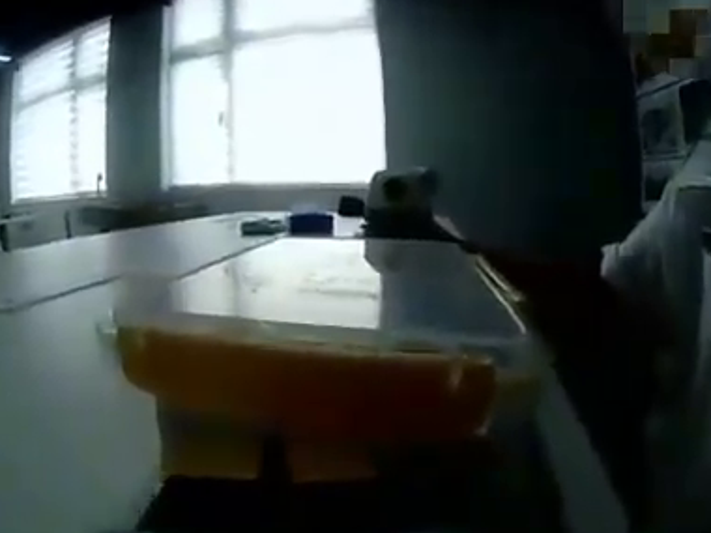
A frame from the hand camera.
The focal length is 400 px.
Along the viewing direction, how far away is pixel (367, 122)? About 268 centimetres
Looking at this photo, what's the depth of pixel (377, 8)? About 244 centimetres
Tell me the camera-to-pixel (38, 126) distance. About 314 centimetres
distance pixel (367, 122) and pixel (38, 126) About 360 centimetres
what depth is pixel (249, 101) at About 281 centimetres
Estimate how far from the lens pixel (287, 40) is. About 266 centimetres
